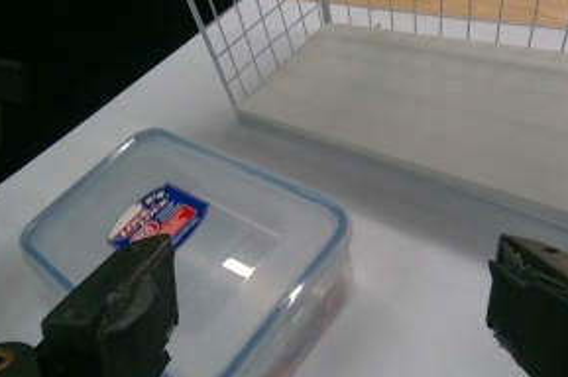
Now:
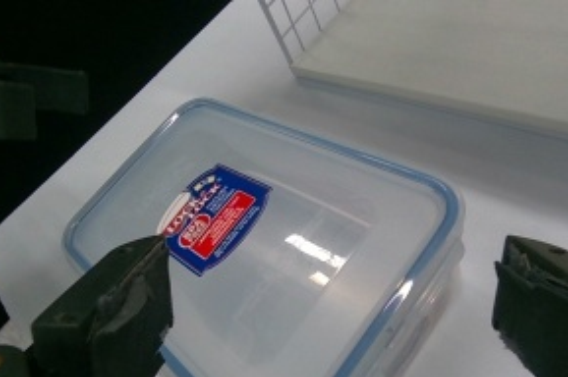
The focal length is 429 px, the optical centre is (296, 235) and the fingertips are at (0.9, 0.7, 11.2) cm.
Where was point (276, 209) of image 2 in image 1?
[211, 221]
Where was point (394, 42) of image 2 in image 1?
[319, 97]
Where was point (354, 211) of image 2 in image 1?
[270, 225]
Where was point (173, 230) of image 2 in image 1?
[126, 234]
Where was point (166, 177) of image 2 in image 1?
[121, 191]
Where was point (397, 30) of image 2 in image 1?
[323, 88]
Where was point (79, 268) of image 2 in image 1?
[39, 266]
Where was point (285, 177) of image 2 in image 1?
[220, 197]
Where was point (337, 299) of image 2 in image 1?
[252, 290]
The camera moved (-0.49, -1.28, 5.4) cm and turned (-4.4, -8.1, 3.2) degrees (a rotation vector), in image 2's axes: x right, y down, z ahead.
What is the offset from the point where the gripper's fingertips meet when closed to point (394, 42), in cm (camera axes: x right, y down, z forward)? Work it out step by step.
In image 1: (319, 97)
Lens distortion: small
Corrected for the turn = (319, 97) rotated by (4.4, 8.1, -3.2) degrees = (373, 54)
Shift in x = 373 - 394 = -21 px
Pixels from centre = 373 - 296 = 77 px
Depth = (focal length * move right - pixels from centre * move ahead) / shift = (429 * (-0.49) - 77 * 5.4) / (-21) = (-210.21 - 415.8) / (-21) = -626.01 / (-21) = 29.8 cm
Right of the camera = (x - centre x) * depth / focal length = (394 - 296) * 29.8 / 429 = 6.8 cm
Down from the camera = (y - centre y) * depth / focal length = (42 - 235) * 29.8 / 429 = -13.4 cm
Offset = (right, down, depth) - fingertips = (6.8, -13.4, 29.8) - (0.9, 0.7, 11.2) = (5.9, -14.1, 18.6) cm
Would closing now pinch that exact spot? no
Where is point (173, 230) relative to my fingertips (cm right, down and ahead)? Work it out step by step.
In image 1: (126, 234)
Lens distortion: small
Corrected for the turn = (126, 234) rotated by (4.4, 8.1, -3.2) degrees = (192, 209)
Shift in y = 209 - 230 = -21 px
Pixels from centre = 209 - 235 = -26 px
Depth = (focal length * move down - pixels from centre * move ahead) / shift = (429 * (-1.28) - (-26) * 5.4) / (-21) = (-549.12 - (-140.4)) / (-21) = -408.72 / (-21) = 19.5 cm
Right of the camera = (x - centre x) * depth / focal length = (173 - 296) * 19.5 / 429 = -5.6 cm
Down from the camera = (y - centre y) * depth / focal length = (230 - 235) * 19.5 / 429 = -0.2 cm
Offset = (right, down, depth) - fingertips = (-5.6, -0.2, 19.5) - (0.9, 0.7, 11.2) = (-6.5, -0.9, 8.3) cm
Would closing now pinch that exact spot? no
